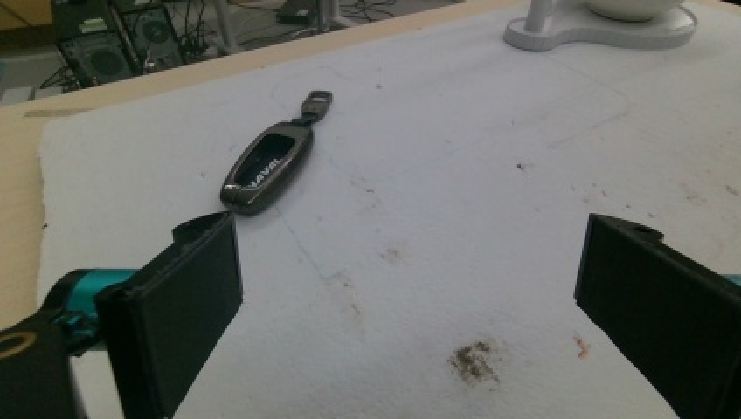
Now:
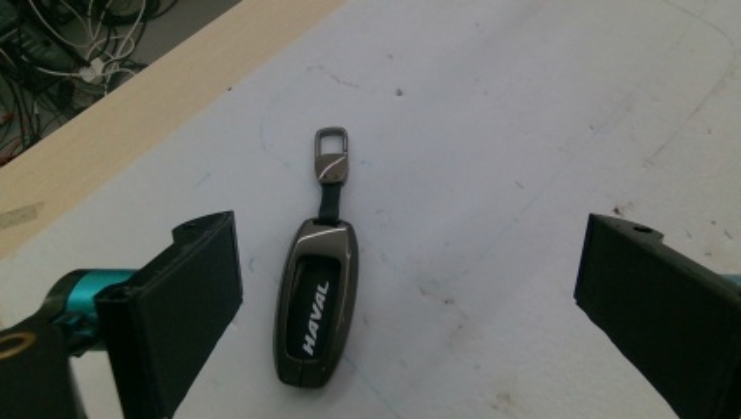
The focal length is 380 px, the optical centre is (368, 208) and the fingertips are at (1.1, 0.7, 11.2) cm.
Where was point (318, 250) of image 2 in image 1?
[283, 133]
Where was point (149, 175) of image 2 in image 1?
[185, 96]
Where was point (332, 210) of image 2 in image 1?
[303, 121]
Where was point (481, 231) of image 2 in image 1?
[410, 159]
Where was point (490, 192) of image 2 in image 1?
[424, 141]
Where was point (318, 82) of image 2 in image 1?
[324, 74]
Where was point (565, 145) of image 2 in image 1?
[490, 128]
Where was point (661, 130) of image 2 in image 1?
[565, 132]
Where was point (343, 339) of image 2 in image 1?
[279, 192]
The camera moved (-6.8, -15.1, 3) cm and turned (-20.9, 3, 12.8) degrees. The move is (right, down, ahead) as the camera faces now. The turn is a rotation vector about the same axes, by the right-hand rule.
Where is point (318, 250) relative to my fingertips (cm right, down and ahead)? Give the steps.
In image 1: (283, 133)
Lens distortion: small
Without the rotation = (283, 133) rotated by (20.9, -3, -12.8) degrees = (213, -3)
Shift in y = -3 − 250 = -253 px
Pixels from centre = -3 − 208 = -211 px
Depth = (focal length × move down − pixels from centre × move ahead) ÷ shift = (380 × (-15.1) − (-211) × 3) ÷ (-253) = (-5738 − (-633)) ÷ (-253) = -5105 ÷ (-253) = 20.2 cm
Right of the camera = (x − centre x) × depth ÷ focal length = (318 − 368) × 20.2 ÷ 380 = -2.7 cm
Down from the camera = (y − centre y) × depth ÷ focal length = (250 − 208) × 20.2 ÷ 380 = 2.2 cm
Offset = (right, down, depth) − fingertips = (-2.7, 2.2, 20.2) − (1.1, 0.7, 11.2) = (-3.8, 1.5, 9.0) cm
Would closing now pinch that exact spot? no
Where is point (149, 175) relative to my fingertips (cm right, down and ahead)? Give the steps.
In image 1: (185, 96)
Lens distortion: small
Without the rotation = (185, 96) rotated by (20.9, -3, -12.8) degrees = (81, -26)
Shift in y = -26 − 175 = -201 px
Pixels from centre = -26 − 208 = -234 px
Depth = (focal length × move down − pixels from centre × move ahead) ÷ shift = (380 × (-15.1) − (-234) × 3) ÷ (-201) = (-5738 − (-702)) ÷ (-201) = -5036 ÷ (-201) = 25.1 cm
Right of the camera = (x − centre x) × depth ÷ focal length = (149 − 368) × 25.1 ÷ 380 = -14.5 cm
Down from the camera = (y − centre y) × depth ÷ focal length = (175 − 208) × 25.1 ÷ 380 = -2.2 cm
Offset = (right, down, depth) − fingertips = (-14.5, -2.2, 25.1) − (1.1, 0.7, 11.2) = (-15.6, -2.9, 13.9) cm
Would closing now pinch that exact spot? no
